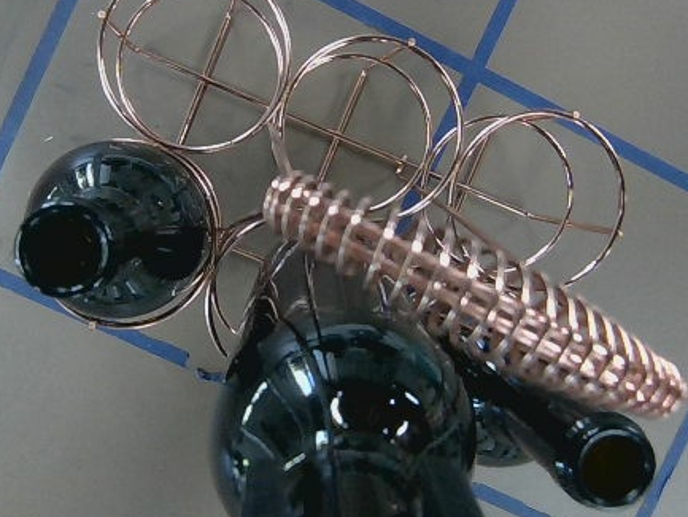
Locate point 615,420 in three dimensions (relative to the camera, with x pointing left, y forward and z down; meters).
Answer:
(-0.081, 0.226, 0.048)

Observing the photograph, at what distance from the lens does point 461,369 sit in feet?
1.00

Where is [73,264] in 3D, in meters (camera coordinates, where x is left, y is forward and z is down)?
(0.073, 0.194, 0.002)

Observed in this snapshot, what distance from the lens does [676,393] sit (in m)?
0.16

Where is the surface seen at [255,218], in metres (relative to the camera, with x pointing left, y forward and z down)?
(0.053, 0.433, -0.024)

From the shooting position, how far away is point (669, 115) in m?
0.47

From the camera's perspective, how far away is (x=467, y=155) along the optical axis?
45.9 centimetres

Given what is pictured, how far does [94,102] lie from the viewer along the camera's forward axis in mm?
428

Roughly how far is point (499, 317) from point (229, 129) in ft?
1.07

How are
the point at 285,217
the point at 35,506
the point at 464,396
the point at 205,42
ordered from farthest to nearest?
1. the point at 35,506
2. the point at 205,42
3. the point at 464,396
4. the point at 285,217

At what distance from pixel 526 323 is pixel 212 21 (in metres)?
0.34

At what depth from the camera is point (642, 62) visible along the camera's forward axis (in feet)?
1.53

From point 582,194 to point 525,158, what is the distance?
0.146ft

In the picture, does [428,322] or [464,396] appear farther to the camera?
[464,396]

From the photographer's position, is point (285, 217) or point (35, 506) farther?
point (35, 506)

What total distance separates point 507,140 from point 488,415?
0.22 meters

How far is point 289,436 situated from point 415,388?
35 mm

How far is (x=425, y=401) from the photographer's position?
0.625ft

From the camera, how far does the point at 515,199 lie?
0.47 meters

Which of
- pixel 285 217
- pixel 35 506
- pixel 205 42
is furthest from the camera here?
pixel 35 506

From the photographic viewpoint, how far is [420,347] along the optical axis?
0.20 m

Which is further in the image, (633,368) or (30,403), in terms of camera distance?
(30,403)

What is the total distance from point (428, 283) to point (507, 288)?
17 mm
